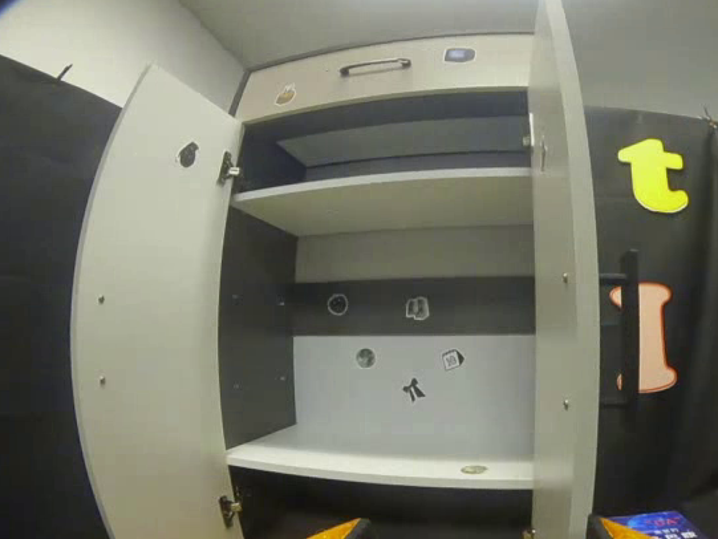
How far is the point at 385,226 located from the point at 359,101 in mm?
317

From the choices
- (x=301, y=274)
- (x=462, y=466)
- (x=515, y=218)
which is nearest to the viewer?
(x=462, y=466)

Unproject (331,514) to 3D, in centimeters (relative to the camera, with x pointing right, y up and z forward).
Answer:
(-9.5, -58.5, 78.6)

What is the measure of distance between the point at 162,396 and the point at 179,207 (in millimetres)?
299

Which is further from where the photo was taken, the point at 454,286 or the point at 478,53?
the point at 454,286

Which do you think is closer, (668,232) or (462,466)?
(462,466)

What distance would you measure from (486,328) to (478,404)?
181 millimetres

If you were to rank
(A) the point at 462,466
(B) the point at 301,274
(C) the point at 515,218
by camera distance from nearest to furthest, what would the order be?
(A) the point at 462,466
(C) the point at 515,218
(B) the point at 301,274

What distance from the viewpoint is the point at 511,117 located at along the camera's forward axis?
68.3 centimetres

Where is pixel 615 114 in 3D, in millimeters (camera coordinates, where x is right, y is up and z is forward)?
(792, 641, 1165)

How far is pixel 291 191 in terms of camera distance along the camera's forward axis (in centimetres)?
68.1

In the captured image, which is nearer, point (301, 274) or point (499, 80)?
point (499, 80)

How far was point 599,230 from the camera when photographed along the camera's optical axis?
1.054 m

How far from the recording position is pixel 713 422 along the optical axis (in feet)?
2.508

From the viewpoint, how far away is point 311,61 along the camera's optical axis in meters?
0.702

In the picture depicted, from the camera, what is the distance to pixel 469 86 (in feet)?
1.929

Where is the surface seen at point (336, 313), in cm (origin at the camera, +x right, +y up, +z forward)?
(-5.0, -10.7, 92.6)

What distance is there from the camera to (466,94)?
2.022 ft

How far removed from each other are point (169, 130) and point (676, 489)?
4.717 feet

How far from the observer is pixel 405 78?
633mm

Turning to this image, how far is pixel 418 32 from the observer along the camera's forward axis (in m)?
0.656

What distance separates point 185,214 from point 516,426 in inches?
30.16

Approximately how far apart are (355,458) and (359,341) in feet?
1.057
